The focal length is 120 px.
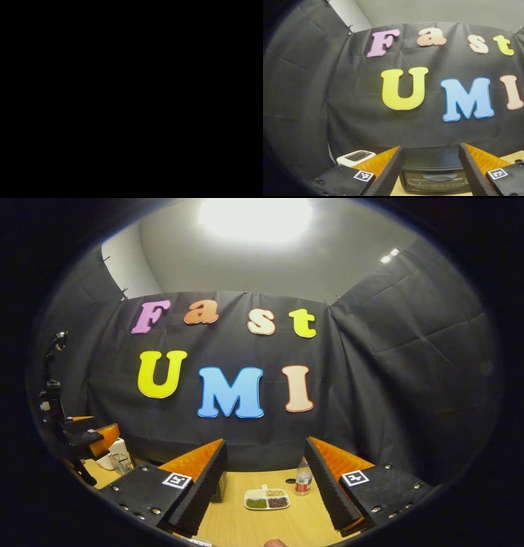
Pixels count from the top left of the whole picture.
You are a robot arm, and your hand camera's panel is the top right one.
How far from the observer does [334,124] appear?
2.767ft

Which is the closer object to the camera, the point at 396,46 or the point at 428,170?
the point at 428,170

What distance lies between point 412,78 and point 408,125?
0.368 metres

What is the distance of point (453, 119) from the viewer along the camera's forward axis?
0.649 metres

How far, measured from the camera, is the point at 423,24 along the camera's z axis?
990mm

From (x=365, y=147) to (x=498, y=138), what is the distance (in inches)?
37.22

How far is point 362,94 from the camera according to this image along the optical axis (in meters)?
0.873

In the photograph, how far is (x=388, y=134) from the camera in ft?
2.447

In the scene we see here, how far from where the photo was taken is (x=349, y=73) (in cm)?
97.1

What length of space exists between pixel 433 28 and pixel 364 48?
2.391ft

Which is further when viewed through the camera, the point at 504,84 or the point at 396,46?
the point at 396,46

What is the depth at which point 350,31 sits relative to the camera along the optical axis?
1.222m

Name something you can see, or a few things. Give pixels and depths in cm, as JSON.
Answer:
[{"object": "black electric oven", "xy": [434, 180], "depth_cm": 29.5}, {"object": "white toaster", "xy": [356, 156], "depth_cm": 52.6}]

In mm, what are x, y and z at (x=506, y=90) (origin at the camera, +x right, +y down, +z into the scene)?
(829, -55, 559)

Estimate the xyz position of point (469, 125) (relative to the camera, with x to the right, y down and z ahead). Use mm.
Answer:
(471, 206, 602)

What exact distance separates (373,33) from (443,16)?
157.0 cm

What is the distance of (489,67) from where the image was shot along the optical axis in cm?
65.1

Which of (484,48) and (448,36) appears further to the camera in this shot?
(448,36)
